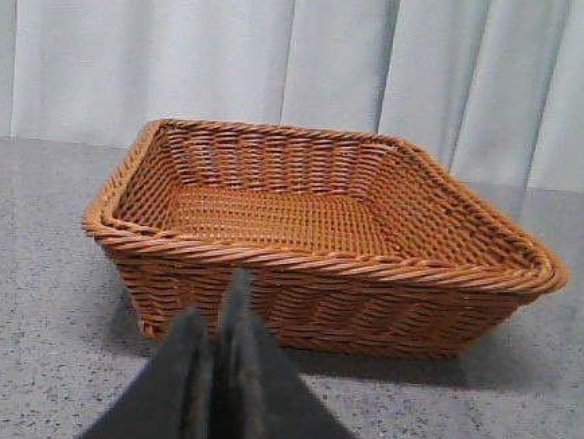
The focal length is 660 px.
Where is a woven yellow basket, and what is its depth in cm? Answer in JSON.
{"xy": [400, 274], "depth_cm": 30.2}
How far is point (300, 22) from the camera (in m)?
0.740
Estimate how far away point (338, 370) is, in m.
0.339
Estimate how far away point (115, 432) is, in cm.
7.7
